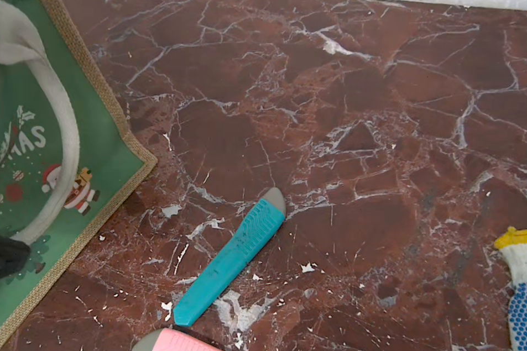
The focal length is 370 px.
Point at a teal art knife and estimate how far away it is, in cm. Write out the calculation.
Location: (266, 216)
Edges: (180, 325), (282, 197)
Size in the image = sqrt((282 - 180)^2 + (325 - 197)^2) = 164 px
Real size: about 15.3 cm
Distance from the camera = focal length * real size / size in the image = 370 * 15.3 / 164 = 34.5 cm
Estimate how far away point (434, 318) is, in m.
0.328
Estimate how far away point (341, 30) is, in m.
0.504
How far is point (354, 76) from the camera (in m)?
0.465
